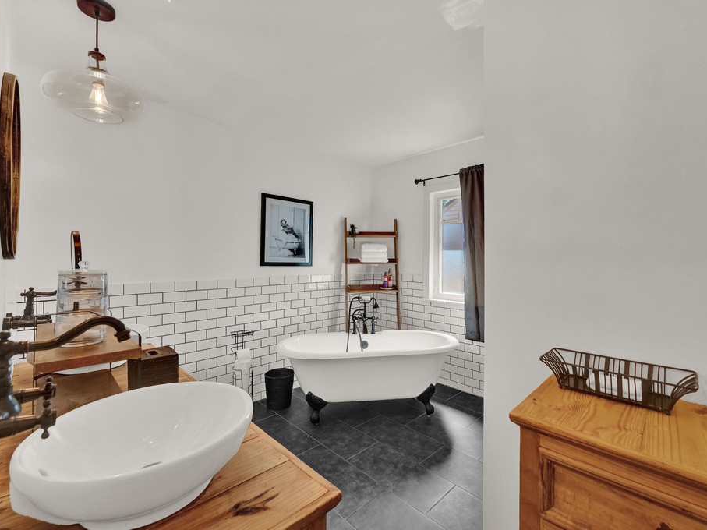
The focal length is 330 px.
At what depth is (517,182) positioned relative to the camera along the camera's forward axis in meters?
1.39

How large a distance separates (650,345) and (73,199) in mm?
3257

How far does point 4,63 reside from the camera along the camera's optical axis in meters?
1.12

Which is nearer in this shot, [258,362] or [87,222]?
[87,222]

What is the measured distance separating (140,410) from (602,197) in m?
1.67

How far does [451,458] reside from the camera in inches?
92.2

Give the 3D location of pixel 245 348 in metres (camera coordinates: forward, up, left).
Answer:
(3.22, -0.80, 1.04)

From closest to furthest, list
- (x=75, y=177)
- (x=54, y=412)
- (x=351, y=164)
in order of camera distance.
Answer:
(x=54, y=412) → (x=75, y=177) → (x=351, y=164)

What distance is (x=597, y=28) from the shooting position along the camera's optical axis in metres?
1.19

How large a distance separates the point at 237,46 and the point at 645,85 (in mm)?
1954

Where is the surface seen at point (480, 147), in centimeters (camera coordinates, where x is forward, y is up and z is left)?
(331, 119, -129)

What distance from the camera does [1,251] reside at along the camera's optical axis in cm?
116

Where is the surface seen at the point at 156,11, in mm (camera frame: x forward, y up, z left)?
(1626, 1227, 951)

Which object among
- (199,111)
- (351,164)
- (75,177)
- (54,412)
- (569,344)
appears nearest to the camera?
(54,412)

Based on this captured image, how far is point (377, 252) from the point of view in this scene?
156 inches

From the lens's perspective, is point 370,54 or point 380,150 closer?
point 370,54

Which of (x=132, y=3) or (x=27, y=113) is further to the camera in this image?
(x=27, y=113)

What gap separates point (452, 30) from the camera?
1.73 metres

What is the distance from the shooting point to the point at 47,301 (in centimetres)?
201

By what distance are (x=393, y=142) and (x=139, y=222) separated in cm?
242

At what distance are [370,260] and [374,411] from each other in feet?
5.45

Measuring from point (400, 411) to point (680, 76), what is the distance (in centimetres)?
287

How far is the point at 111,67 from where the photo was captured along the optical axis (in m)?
2.14
